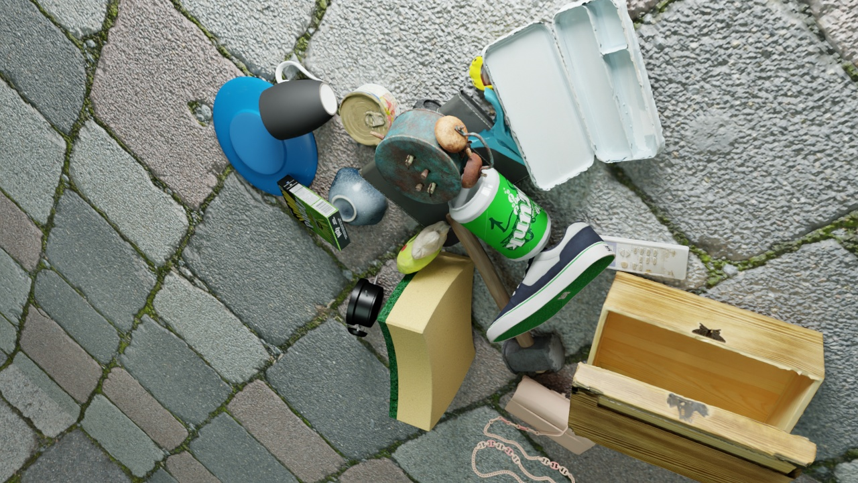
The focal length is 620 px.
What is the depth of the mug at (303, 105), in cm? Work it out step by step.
Opposite edges: (275, 69), (336, 113)
Actual size ~ 11.6 cm
Size in pixels = sqrt((336 - 275)**2 + (113 - 69)**2) = 75 px
Distance from the camera = focal length * actual size / size in pixels = 620 * 11.6 / 75 = 95.9 cm
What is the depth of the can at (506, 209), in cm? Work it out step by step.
Opposite edges: (461, 188), (539, 252)
Actual size ~ 14.1 cm
Size in pixels = sqrt((539 - 461)**2 + (252 - 188)**2) = 101 px
Distance from the camera = focal length * actual size / size in pixels = 620 * 14.1 / 101 = 86.6 cm
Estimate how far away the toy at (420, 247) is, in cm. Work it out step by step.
Opposite edges: (397, 268), (450, 227)
Actual size ~ 10.2 cm
Size in pixels = sqrt((450 - 397)**2 + (268 - 227)**2) = 67 px
Distance from the camera = focal length * actual size / size in pixels = 620 * 10.2 / 67 = 94.4 cm
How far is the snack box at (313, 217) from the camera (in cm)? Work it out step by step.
Opposite edges: (278, 184), (349, 237)
Actual size ~ 15.3 cm
Size in pixels = sqrt((349 - 278)**2 + (237 - 184)**2) = 89 px
Distance from the camera = focal length * actual size / size in pixels = 620 * 15.3 / 89 = 106.6 cm
